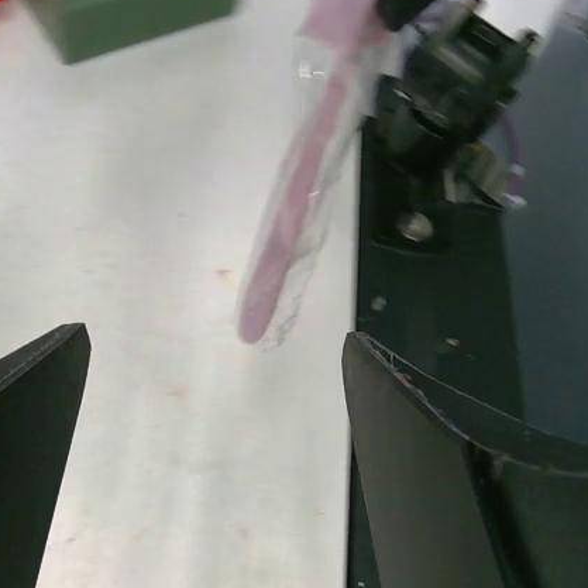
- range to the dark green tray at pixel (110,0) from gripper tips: 421 mm.
